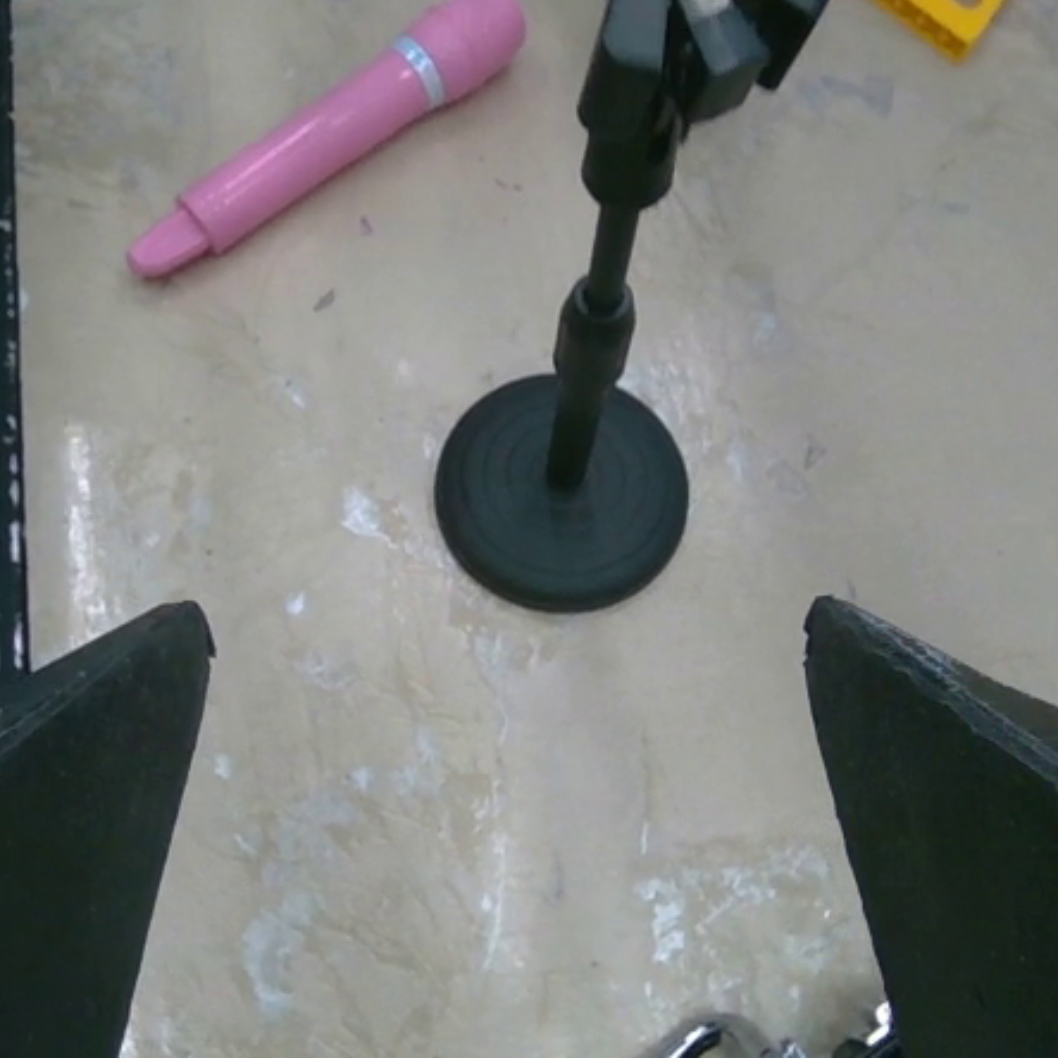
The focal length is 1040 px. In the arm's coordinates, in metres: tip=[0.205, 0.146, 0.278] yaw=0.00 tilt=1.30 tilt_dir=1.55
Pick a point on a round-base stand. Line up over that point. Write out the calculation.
Round-base stand: at (565, 551)
Where the gripper would land: (467, 907)
Error right in the picture ≈ 0.039 m
Error up in the picture ≈ 0.137 m
Picture right, in the arm's axes = (cos(yaw), sin(yaw)) = (cos(0.00), sin(0.00)) = (1.000, 0.000)
Picture up, in the arm's axes = (-sin(yaw), cos(yaw)) = (0.000, 1.000)
Move = error right · picture right + error up · picture up = 0.039 · (1.000, 0.000) + 0.137 · (0.000, 1.000) = (0.039, 0.137) m
Goal = tip + move = (0.205, 0.146) + (0.039, 0.137) = (0.244, 0.283) m
Distance to move = √(0.039² + 0.137²) = 0.142 m
Lined up before moving (within 0.02 m)? 0.142 ≥ 0.02, so no
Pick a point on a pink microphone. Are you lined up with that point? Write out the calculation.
Pink microphone: at (461, 44)
Where the gripper would land: (467, 907)
Error right in the picture ≈ -0.010 m
Error up in the picture ≈ 0.393 m
Picture right, in the arm's axes = (cos(yaw), sin(yaw)) = (cos(0.00), sin(0.00)) = (1.000, 0.000)
Picture up, in the arm's axes = (-sin(yaw), cos(yaw)) = (0.000, 1.000)
Move = error right · picture right + error up · picture up = -0.010 · (1.000, 0.000) + 0.393 · (0.000, 1.000) = (-0.010, 0.393) m
Goal = tip + move = (0.205, 0.146) + (-0.010, 0.393) = (0.195, 0.539) m
Distance to move = √((-0.010)² + 0.393²) = 0.393 m
Lined up (within 0.02 m)? 0.393 ≥ 0.02, so no
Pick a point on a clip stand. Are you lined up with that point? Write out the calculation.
Clip stand: at (558, 463)
Where the gripper would land: (467, 907)
Error right in the picture ≈ 0.034 m
Error up in the picture ≈ 0.163 m
Picture right, in the arm's axes = (cos(yaw), sin(yaw)) = (cos(0.00), sin(0.00)) = (1.000, 0.000)
Picture up, in the arm's axes = (-sin(yaw), cos(yaw)) = (0.000, 1.000)
Move = error right · picture right + error up · picture up = 0.034 · (1.000, 0.000) + 0.163 · (0.000, 1.000) = (0.034, 0.163) m
Goal = tip + move = (0.205, 0.146) + (0.034, 0.163) = (0.239, 0.309) m
Distance to move = √(0.034² + 0.163²) = 0.167 m
Lined up (within 0.02 m)? 0.167 ≥ 0.02, so no
